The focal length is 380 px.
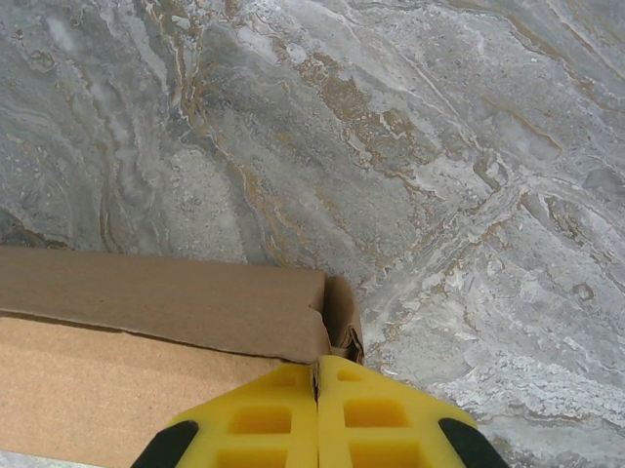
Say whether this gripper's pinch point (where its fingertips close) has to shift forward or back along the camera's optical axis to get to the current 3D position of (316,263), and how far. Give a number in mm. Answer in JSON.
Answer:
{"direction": "forward", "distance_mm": 182}

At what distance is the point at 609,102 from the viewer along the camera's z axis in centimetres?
26.9

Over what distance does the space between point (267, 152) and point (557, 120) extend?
0.210 meters

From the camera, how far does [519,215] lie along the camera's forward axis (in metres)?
0.268

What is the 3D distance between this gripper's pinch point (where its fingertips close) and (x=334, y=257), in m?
0.183

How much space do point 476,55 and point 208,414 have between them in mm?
299

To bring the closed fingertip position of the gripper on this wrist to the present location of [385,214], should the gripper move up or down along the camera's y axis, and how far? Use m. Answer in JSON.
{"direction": "up", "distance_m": 0.049}

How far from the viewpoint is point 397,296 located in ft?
0.888

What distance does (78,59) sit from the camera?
295 millimetres

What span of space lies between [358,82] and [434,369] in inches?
8.41

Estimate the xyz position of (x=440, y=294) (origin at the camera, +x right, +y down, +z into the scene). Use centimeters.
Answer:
(9.0, 4.3, 26.9)

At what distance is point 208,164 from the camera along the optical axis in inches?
11.19

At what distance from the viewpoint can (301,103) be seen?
0.927 feet

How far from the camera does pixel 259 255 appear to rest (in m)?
0.278

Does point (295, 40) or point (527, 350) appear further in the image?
point (295, 40)

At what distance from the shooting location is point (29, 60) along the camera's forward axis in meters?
0.298

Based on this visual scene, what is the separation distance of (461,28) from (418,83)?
0.052m

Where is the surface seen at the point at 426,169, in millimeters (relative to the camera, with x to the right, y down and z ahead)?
(81, -47, 274)

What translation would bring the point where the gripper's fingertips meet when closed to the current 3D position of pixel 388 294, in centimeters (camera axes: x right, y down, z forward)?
(5.2, 0.8, 17.8)

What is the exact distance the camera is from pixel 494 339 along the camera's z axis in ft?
0.869

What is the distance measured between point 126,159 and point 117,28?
0.104m

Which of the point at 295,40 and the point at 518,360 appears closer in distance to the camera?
the point at 518,360

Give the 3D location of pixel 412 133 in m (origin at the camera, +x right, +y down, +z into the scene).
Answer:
(0.072, -0.074, 0.276)

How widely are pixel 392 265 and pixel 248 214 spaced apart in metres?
0.110
